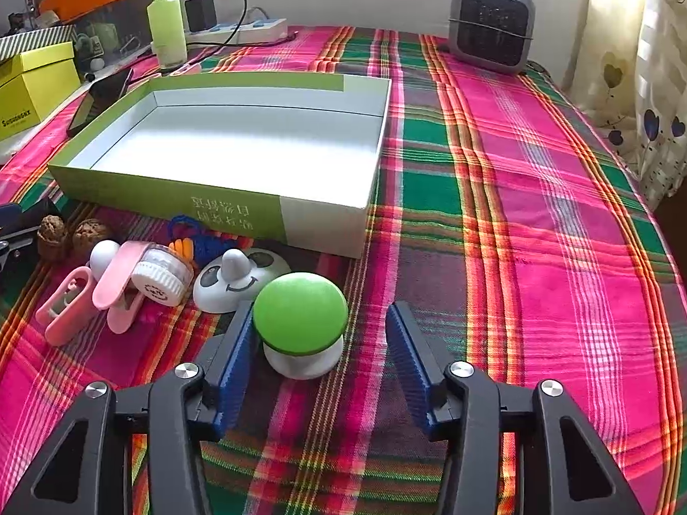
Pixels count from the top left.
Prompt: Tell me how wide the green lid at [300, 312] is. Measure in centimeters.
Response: About 3.3 cm.

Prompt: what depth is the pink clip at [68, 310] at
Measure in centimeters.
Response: The depth is 12.1 cm.

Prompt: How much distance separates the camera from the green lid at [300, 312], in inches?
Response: Looks like 4.2 in.

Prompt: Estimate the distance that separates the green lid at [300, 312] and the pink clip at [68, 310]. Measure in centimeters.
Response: That's roughly 12.3 cm.

